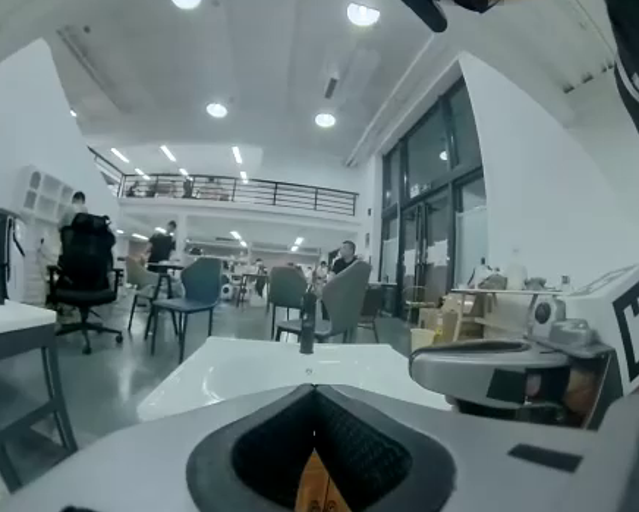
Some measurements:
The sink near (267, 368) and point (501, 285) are 2.0m apart.
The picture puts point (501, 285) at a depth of 1.6m.
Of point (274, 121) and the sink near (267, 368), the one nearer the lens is the sink near (267, 368).
